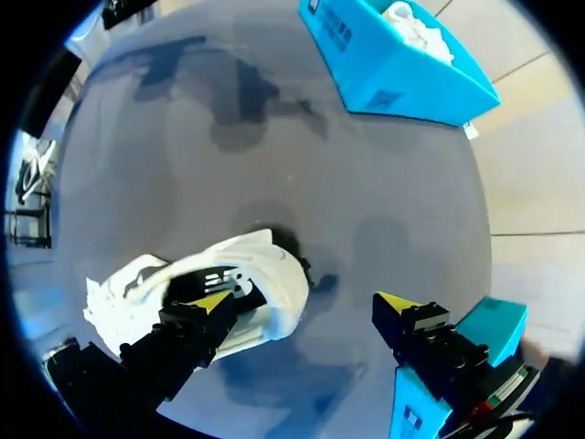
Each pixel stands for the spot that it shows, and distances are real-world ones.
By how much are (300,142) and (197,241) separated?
167 mm

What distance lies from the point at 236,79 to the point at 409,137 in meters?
0.279

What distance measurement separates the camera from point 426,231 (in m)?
0.249

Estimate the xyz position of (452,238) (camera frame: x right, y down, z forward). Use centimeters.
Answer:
(25.5, 2.3, 26.2)

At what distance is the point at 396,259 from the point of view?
0.772ft

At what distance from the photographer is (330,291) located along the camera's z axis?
216 millimetres

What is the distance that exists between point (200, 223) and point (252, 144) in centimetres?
10.9

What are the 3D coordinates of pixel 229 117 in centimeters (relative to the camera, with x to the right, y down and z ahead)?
(-9.6, -13.6, 20.4)

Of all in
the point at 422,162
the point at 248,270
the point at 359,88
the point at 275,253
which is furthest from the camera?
the point at 422,162

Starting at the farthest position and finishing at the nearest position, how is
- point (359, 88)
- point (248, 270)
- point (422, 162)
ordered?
1. point (422, 162)
2. point (359, 88)
3. point (248, 270)

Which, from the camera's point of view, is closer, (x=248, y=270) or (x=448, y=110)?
(x=248, y=270)

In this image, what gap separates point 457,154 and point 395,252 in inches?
10.42

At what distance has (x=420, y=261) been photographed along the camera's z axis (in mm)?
244

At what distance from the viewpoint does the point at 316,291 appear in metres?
0.212

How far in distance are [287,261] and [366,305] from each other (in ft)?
0.518

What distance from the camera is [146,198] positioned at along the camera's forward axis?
17.8 cm

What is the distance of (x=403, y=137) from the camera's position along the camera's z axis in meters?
0.251

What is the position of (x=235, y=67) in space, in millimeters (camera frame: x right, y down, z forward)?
(-108, -242, 207)

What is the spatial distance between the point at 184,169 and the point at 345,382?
0.366m

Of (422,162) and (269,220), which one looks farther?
(422,162)

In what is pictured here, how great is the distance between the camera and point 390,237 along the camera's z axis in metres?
0.235

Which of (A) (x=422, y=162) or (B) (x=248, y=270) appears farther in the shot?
(A) (x=422, y=162)

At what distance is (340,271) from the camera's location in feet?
0.719
